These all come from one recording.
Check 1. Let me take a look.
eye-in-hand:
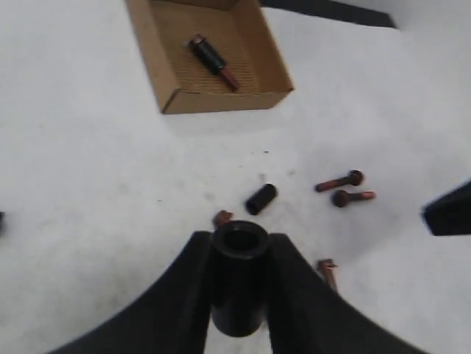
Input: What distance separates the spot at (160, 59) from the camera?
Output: about 13.1 inches
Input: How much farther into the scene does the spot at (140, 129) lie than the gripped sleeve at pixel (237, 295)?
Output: about 8.6 inches
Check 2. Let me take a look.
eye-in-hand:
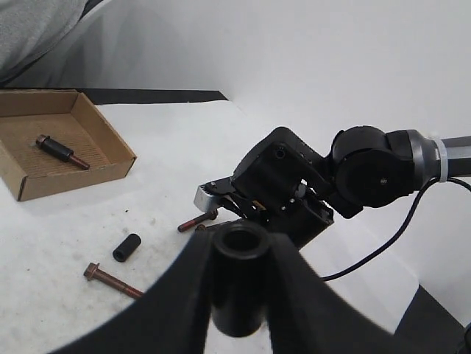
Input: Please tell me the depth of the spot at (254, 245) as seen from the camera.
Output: about 4.3 inches
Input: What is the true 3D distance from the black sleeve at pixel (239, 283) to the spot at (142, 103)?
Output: about 26.0 inches
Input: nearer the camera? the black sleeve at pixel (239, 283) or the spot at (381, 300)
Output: the black sleeve at pixel (239, 283)
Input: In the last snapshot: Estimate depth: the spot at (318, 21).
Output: about 29.8 inches
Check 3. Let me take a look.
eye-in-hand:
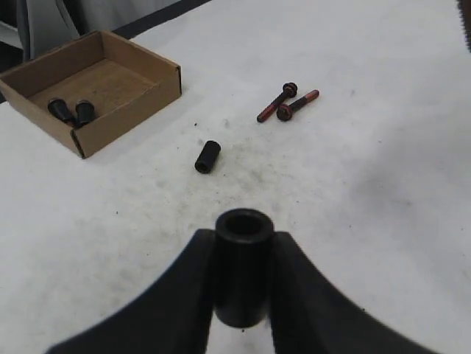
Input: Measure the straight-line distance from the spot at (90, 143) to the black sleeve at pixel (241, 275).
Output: about 12.6 inches
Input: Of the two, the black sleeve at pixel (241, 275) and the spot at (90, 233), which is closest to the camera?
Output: the black sleeve at pixel (241, 275)
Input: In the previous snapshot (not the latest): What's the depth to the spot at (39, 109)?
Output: about 21.0 inches
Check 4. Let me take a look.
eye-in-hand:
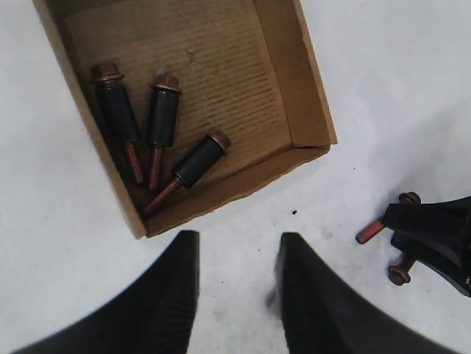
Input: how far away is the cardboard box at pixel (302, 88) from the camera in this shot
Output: about 10.6 inches
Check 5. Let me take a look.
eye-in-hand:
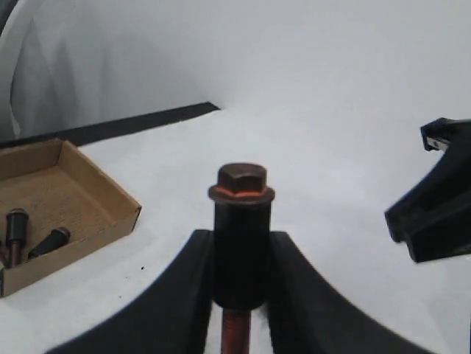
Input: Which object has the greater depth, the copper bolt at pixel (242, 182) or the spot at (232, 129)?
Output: the spot at (232, 129)
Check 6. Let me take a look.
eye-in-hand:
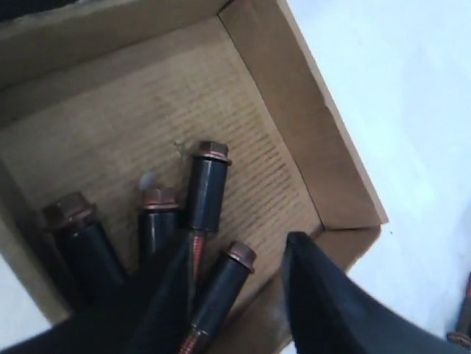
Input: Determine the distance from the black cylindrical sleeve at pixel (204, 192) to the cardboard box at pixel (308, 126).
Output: about 2.8 inches
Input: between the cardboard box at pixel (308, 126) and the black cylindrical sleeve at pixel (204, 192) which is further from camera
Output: the cardboard box
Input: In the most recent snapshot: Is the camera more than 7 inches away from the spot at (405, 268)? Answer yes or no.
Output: yes
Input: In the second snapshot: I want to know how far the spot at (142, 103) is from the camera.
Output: about 28.3 inches
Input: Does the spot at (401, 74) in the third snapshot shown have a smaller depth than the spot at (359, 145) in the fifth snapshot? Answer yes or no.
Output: yes
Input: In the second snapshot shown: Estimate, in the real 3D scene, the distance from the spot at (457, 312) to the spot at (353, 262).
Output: about 9.2 inches
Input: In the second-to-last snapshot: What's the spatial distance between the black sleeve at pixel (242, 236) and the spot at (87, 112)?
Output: about 46.3 inches
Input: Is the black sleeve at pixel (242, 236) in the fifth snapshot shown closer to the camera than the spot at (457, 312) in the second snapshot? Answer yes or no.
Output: yes
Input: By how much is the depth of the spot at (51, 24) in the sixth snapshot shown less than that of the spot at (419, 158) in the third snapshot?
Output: 10.0 inches
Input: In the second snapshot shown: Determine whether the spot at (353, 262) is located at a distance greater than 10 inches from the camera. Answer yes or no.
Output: yes
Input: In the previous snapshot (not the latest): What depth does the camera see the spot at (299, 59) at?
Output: about 28.3 inches
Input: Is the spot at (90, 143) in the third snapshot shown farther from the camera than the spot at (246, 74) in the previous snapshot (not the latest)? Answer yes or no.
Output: no
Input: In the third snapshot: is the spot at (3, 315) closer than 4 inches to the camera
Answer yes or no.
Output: no
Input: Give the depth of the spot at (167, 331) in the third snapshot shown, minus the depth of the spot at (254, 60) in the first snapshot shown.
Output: -14.9 inches
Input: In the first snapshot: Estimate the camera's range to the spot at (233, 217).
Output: about 13.2 inches
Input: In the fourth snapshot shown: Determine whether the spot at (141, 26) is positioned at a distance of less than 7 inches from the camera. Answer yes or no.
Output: no
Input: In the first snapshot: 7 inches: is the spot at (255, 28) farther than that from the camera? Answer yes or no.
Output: yes
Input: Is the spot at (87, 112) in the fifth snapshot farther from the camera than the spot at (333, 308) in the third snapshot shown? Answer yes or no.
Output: yes
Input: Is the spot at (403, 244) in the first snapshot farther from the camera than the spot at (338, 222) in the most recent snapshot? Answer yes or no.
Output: yes
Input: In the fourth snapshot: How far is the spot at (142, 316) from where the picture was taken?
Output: about 2.8 inches
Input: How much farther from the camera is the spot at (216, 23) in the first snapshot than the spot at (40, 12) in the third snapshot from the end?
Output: 9.8 inches
